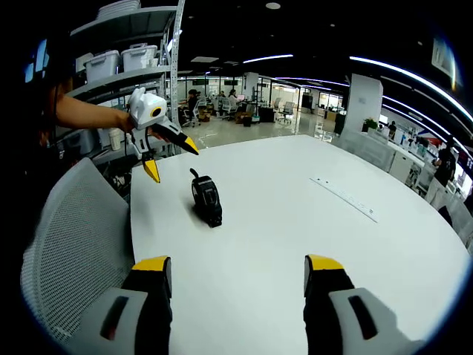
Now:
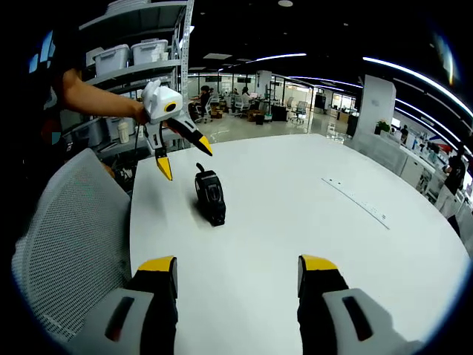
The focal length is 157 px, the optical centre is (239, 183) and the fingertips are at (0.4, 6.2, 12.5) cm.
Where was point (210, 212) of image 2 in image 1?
[207, 214]
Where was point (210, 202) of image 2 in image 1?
[207, 205]
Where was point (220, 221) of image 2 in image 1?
[218, 222]
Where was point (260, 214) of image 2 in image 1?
[254, 214]
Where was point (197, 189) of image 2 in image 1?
[194, 194]
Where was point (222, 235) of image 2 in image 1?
[220, 236]
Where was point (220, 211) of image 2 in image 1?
[217, 213]
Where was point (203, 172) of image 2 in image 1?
[199, 178]
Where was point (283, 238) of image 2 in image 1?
[278, 237]
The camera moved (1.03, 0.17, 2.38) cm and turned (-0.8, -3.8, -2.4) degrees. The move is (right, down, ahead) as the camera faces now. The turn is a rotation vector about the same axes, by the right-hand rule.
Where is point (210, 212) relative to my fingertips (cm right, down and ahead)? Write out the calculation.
Same point in image 1: (207, 214)
Lens distortion: small
With the camera's turn undone = (207, 214) rotated by (0.8, 3.8, 2.4) degrees = (217, 210)
Parallax in x = 217 - 210 = 7 px, too small to triangulate
Depth ≈ 31.4 cm
Right of the camera = (x - centre x) × depth / focal length = (210 - 239) × 31.4 / 157 = -5.8 cm
Down from the camera = (y - centre y) × depth / focal length = (212 - 183) × 31.4 / 157 = 5.8 cm
Offset = (right, down, depth) - fingertips = (-5.8, 5.8, 31.4) - (0.4, 6.2, 12.5) = (-6.2, -0.4, 18.9) cm
Would the fingertips close on that exact spot? no
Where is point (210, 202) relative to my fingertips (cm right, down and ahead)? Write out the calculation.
Same point in image 1: (207, 205)
Lens distortion: small
With the camera's turn undone = (207, 205) rotated by (0.8, 3.8, 2.4) degrees = (217, 201)
Parallax in x = 217 - 210 = 7 px, too small to triangulate
Depth ≈ 30.7 cm
Right of the camera = (x - centre x) × depth / focal length = (210 - 239) × 30.7 / 157 = -5.7 cm
Down from the camera = (y - centre y) × depth / focal length = (202 - 183) × 30.7 / 157 = 3.7 cm
Offset = (right, down, depth) - fingertips = (-5.7, 3.7, 30.7) - (0.4, 6.2, 12.5) = (-6.1, -2.5, 18.2) cm
Would the fingertips close on that exact spot? no
